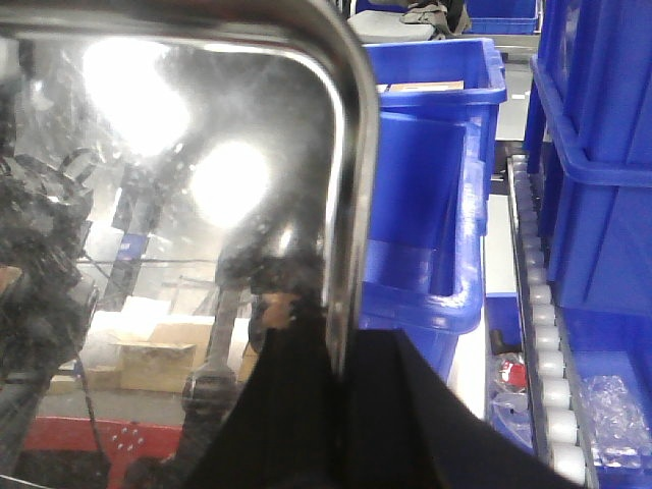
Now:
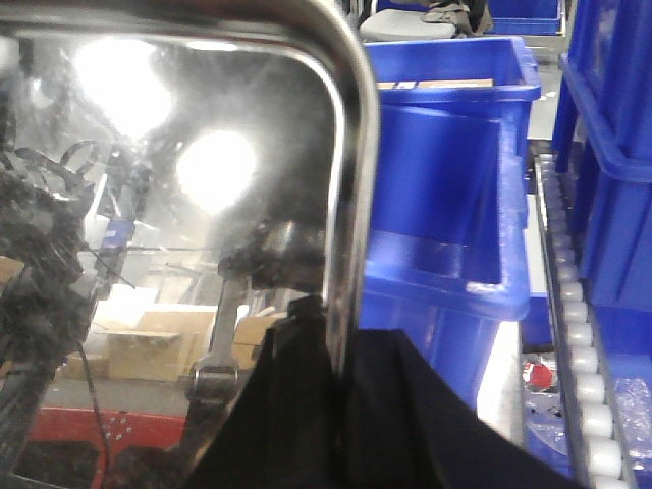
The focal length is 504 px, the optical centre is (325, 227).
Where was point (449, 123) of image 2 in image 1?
[417, 128]
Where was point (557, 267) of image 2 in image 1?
[527, 269]
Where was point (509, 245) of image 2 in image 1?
[468, 252]
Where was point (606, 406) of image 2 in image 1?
[572, 412]
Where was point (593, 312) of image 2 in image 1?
[561, 314]
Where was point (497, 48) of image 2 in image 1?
[468, 50]
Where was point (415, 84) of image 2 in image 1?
[387, 87]
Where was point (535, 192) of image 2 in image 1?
[507, 193]
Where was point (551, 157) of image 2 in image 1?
[524, 158]
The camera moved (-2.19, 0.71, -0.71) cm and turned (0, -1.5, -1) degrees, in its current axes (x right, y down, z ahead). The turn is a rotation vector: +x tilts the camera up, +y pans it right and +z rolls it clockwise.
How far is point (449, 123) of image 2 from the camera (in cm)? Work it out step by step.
In image 1: (417, 128)
Lens distortion: small
Without the rotation = (417, 128) rotated by (0, 1.5, 1) degrees = (432, 129)
Disparity in x = 432 - 449 = -17 px
Pixels from centre = 432 - 325 = 107 px
Depth = (focal length * move right - pixels from centre * move ahead) / disparity = (504 * (-2.19) - 107 * (-0.71)) / (-17) = (-1103.76 - (-75.97)) / (-17) = -1027.79 / (-17) = 60.5 cm
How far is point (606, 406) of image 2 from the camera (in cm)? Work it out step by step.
In image 1: (572, 412)
Lens distortion: small
Without the rotation = (572, 412) rotated by (0, 1.5, 1) degrees = (585, 419)
Disparity in x = 585 - 606 = -21 px
Pixels from centre = 585 - 325 = 260 px
Depth = (focal length * move right - pixels from centre * move ahead) / disparity = (504 * (-2.19) - 260 * (-0.71)) / (-21) = (-1103.76 - (-184.6)) / (-21) = -919.16 / (-21) = 43.8 cm
